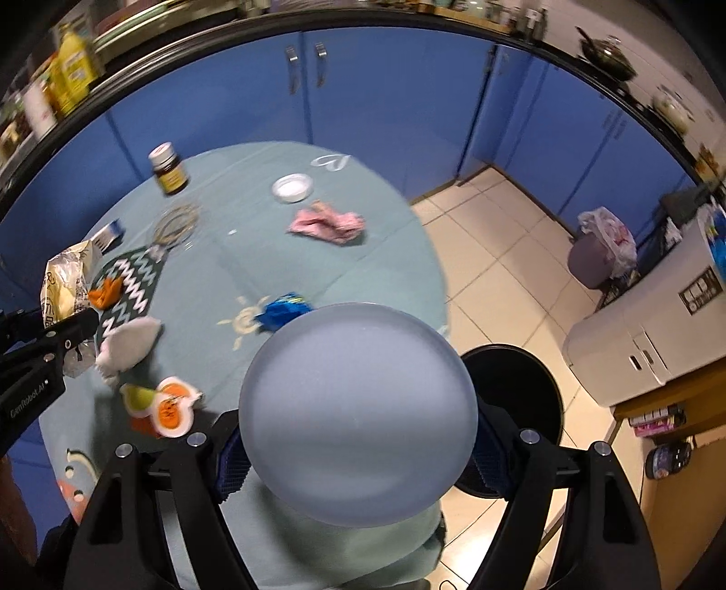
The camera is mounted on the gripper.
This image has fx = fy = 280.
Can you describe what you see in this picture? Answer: I see a kitchen with a cloth-covered table scattered with small items, a pale round object held between my gripper's fingers, and another gripper at the left holding a crinkly wrapper.
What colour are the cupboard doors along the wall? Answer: The cupboard doors are blue.
What distance separates pixel 291,234 from the camera in inches? Spell it out. Answer: ten inches
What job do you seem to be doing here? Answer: Clearing up a cluttered table.
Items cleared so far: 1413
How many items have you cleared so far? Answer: I have cleared 1413 items so far.
